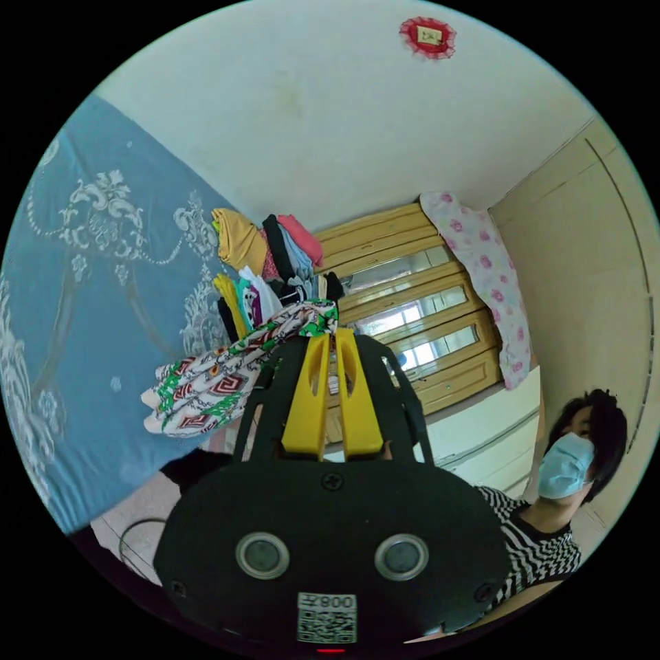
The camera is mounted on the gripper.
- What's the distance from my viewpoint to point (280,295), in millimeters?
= 1117
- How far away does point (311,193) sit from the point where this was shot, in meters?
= 1.141
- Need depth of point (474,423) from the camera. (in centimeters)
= 148.0
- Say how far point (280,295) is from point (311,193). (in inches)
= 30.4
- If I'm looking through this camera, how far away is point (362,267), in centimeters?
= 162.3
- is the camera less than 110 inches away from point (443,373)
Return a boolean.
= true
